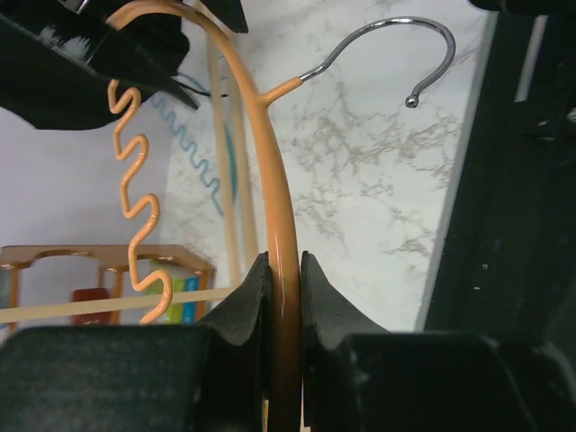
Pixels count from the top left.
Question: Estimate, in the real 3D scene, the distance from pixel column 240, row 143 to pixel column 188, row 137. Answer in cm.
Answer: 23.8

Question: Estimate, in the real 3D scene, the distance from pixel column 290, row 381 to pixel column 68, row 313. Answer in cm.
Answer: 36.0

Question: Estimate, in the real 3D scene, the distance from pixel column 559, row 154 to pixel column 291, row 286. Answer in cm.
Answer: 24.4

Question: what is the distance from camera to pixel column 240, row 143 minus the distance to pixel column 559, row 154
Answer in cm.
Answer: 32.9

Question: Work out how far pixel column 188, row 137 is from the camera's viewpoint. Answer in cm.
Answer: 76.3

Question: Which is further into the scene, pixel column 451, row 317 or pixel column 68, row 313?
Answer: pixel column 68, row 313

